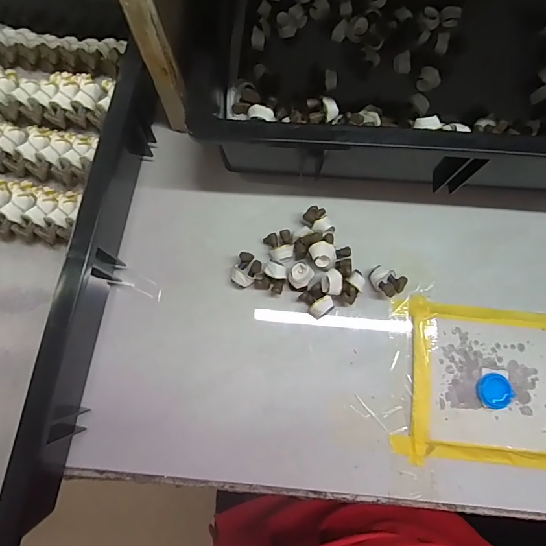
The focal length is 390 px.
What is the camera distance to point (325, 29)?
0.395m

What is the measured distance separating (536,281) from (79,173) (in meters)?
0.424

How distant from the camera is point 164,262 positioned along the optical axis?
0.364 m

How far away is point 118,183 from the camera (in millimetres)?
372

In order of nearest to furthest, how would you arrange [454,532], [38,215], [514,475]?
1. [38,215]
2. [514,475]
3. [454,532]

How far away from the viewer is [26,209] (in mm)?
303

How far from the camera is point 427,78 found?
37.6 cm

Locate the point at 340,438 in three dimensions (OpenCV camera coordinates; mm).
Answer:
(60, 146, 340)

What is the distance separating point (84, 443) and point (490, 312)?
380 millimetres

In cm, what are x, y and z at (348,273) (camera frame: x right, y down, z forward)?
(6.8, 0.1, 34.6)

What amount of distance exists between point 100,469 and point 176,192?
25.8 cm

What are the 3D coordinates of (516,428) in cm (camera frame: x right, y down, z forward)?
(21.5, 13.8, 34.0)

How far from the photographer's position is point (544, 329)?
0.358 m

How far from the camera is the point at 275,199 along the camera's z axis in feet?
1.264

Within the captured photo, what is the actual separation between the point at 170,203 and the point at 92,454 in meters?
0.235

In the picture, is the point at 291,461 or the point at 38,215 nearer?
the point at 38,215

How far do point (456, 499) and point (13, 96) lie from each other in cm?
50.5

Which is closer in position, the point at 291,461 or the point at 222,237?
the point at 291,461

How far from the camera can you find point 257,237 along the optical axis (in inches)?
14.61

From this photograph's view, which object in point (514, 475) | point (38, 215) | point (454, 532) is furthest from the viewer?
point (454, 532)

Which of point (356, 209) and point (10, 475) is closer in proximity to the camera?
point (10, 475)

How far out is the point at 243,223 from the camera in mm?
376

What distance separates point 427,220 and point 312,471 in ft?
0.826
